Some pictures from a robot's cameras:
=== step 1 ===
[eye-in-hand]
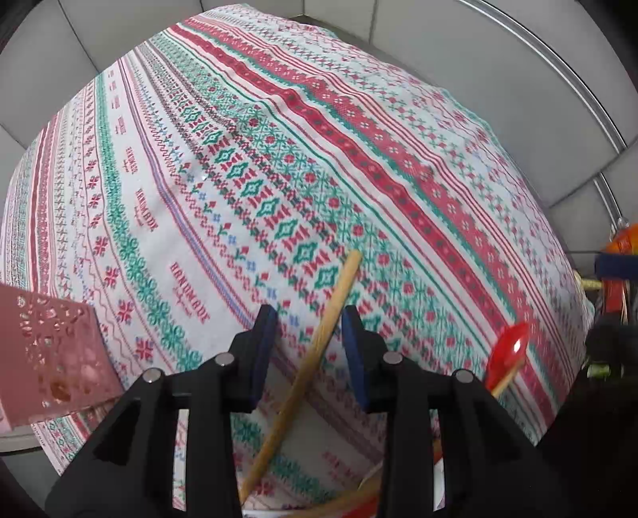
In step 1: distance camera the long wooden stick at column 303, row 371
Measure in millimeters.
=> 111
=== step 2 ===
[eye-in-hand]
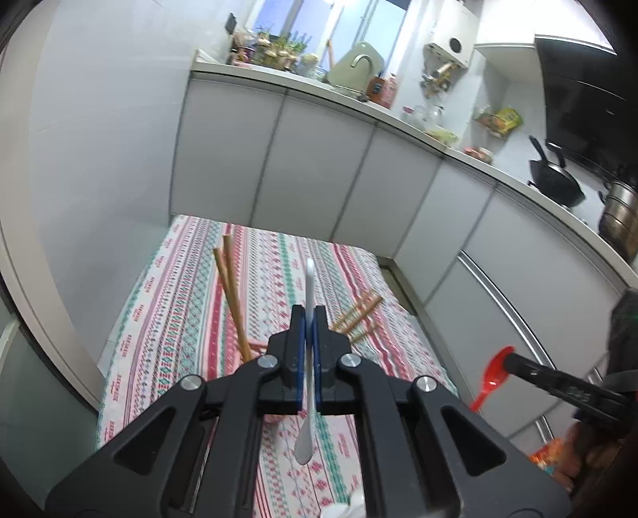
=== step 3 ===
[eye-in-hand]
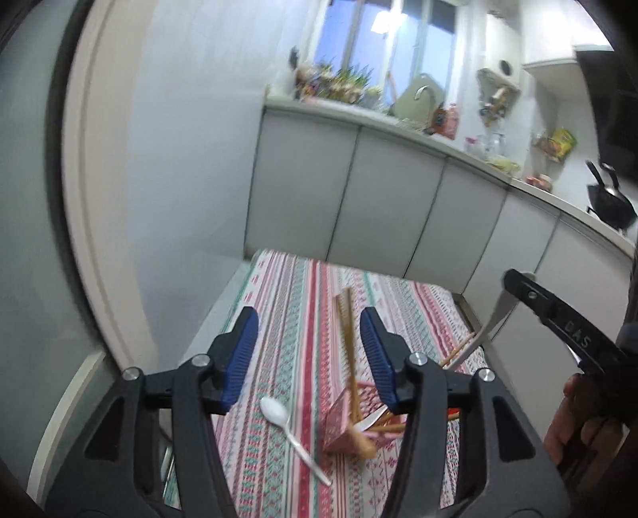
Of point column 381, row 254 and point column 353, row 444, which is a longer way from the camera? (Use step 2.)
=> point column 381, row 254
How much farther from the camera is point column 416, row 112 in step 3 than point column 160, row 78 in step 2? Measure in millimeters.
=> 694
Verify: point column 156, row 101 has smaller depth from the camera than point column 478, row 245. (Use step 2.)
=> yes
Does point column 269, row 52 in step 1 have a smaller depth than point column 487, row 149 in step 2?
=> yes
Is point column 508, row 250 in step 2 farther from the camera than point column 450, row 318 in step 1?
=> yes
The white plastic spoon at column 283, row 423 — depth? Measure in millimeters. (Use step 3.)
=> 275
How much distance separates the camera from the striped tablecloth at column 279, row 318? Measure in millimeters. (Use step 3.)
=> 467
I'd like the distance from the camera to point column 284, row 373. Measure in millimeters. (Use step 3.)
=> 356
